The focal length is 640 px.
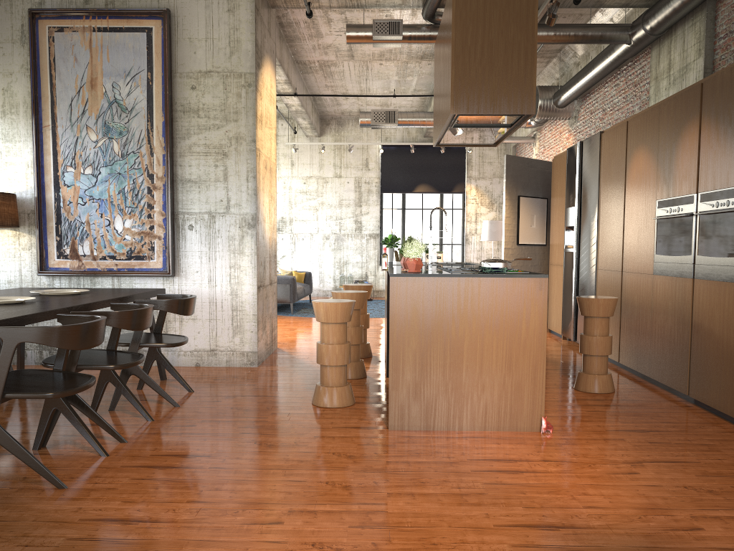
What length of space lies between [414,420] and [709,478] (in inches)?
82.3

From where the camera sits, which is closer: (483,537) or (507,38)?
(483,537)

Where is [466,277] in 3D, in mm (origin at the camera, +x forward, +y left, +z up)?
(5003, -782, 147)

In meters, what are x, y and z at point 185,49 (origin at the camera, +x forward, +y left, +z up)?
(7.49, 2.14, 2.91)

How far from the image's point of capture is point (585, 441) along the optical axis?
484 centimetres

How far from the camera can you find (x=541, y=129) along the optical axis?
15.3 meters

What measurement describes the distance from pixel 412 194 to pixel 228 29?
11648 mm

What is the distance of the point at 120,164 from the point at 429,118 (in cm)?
835

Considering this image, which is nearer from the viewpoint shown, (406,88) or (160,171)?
(160,171)

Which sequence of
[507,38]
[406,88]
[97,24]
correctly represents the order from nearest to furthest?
[507,38], [97,24], [406,88]

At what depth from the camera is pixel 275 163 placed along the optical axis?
29.5 feet

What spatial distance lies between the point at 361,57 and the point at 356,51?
1.40ft

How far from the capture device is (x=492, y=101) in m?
4.96

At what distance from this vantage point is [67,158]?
7560mm

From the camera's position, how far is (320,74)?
1400 centimetres

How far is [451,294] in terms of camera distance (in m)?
5.02

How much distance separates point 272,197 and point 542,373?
16.4 ft

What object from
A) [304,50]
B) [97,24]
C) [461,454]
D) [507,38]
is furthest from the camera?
[304,50]

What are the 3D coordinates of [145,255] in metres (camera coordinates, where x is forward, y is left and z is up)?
(7.63, 2.66, 0.49)

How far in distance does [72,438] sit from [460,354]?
10.0ft

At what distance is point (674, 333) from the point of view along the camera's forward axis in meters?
6.34

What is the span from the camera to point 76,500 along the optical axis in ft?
12.0

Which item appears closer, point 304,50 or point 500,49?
point 500,49
